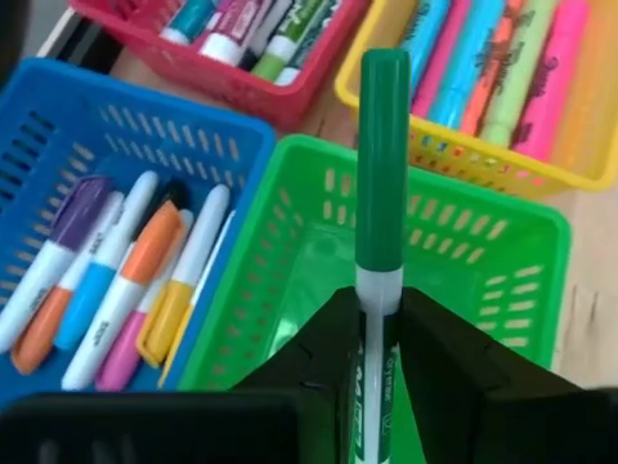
Input: How should I move — left/right, up/down — so the gripper aims at the blue bin @ (25, 151)? Give it in centimeters. Positive means right and down.
Output: [-14.7, -2.9]
Input: Is the green bin @ (482, 258) right of the gripper or left of it?
Output: right
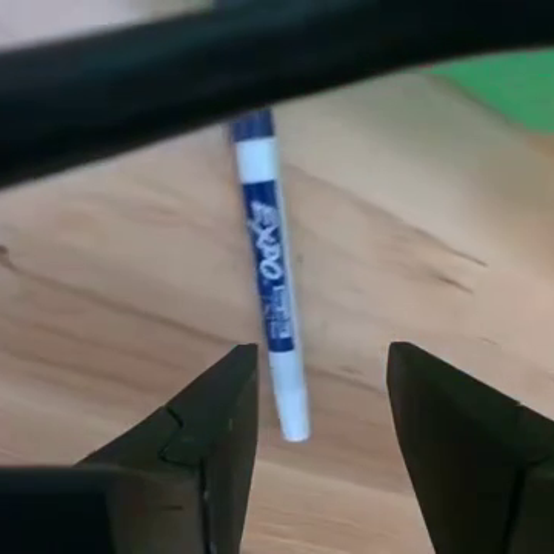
Input: How should I move — left/right, up/down — so the gripper aims at the blue cap @ (253, 126)? Give it in centimeters. Positive means right and down.
Output: [-1.8, -4.9]
